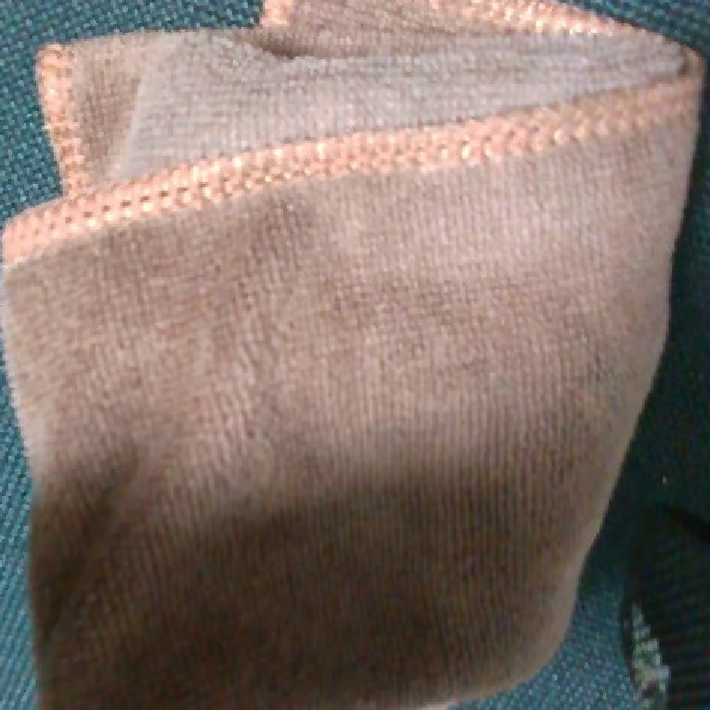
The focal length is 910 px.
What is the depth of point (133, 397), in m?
0.116
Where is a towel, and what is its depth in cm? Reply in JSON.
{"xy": [345, 409], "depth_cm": 11.9}
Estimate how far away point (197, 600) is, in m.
0.118
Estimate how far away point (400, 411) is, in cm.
11.9
